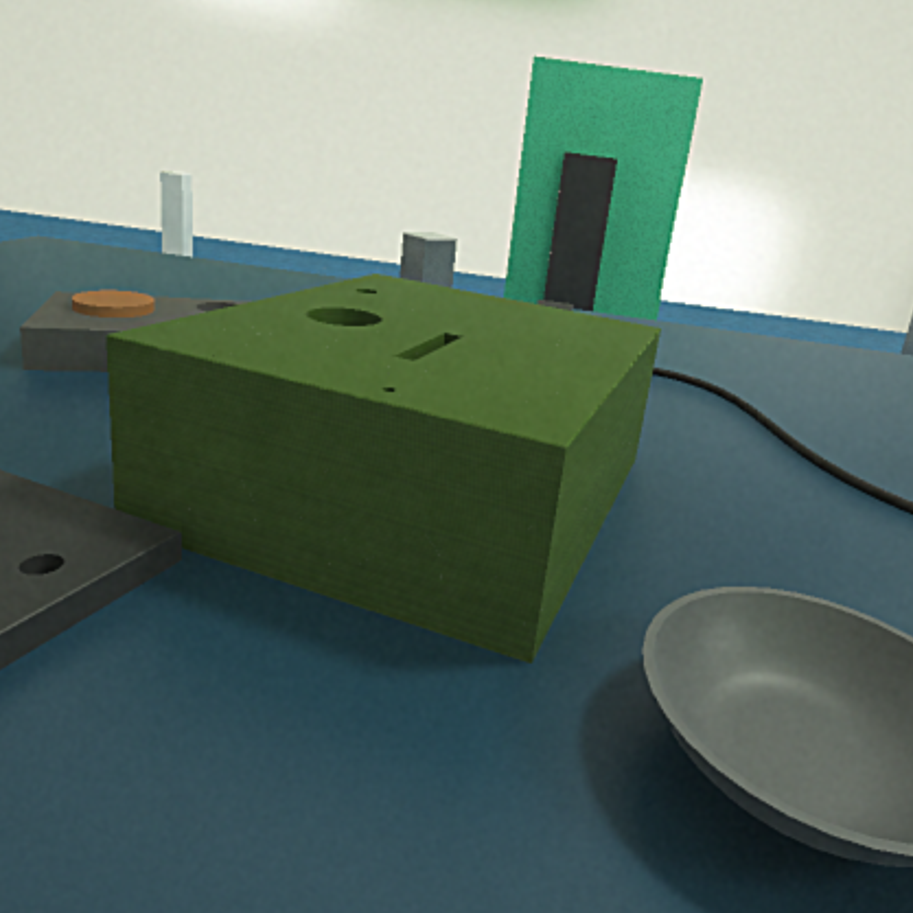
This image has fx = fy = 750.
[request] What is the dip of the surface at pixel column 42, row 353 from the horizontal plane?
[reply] approx. 90°
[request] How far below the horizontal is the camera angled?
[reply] approx. 23°
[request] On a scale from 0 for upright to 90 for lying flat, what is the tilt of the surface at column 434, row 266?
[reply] approx. 0°
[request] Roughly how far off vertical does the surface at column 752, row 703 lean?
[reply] approx. 90°
